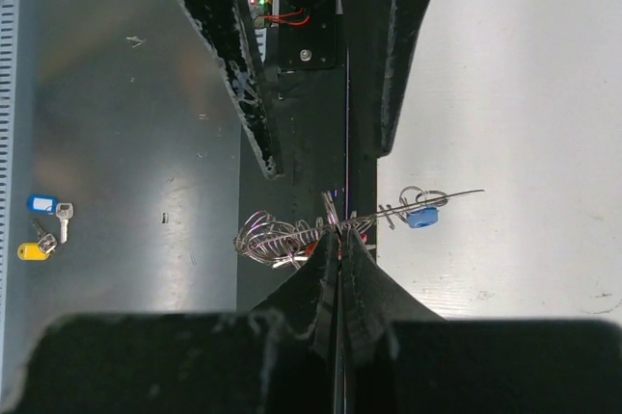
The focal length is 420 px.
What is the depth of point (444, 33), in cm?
46.0
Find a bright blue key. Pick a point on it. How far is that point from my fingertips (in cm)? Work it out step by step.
Where the fingertips would meet: at (340, 236), depth ≈ 14.9 cm
Bright blue key: at (423, 217), depth ≈ 45.4 cm
Ahead = object depth - fingertip depth = 45.4 - 14.9 = 30.5 cm
Right of the fingertips ≈ 8.8 cm
Down from the fingertips ≈ 1.6 cm
Straight-line distance = √(ahead² + right² + down²) = √(30.5² + 8.8² + 1.6²) = 31.8 cm
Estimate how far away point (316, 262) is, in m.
0.11
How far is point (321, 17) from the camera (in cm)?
48.1
